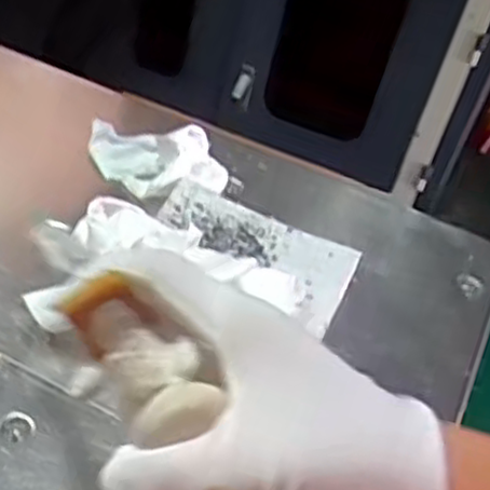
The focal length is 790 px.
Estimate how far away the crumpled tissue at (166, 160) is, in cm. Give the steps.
Edges: (92, 160), (225, 168)
True span ≈ 9.9 cm
Span in the image = √((225 - 92)² + (168 - 160)²) = 133 px
Distance = focal length · true span / span in the image = 790 · 9.9 / 133 = 58.8 cm
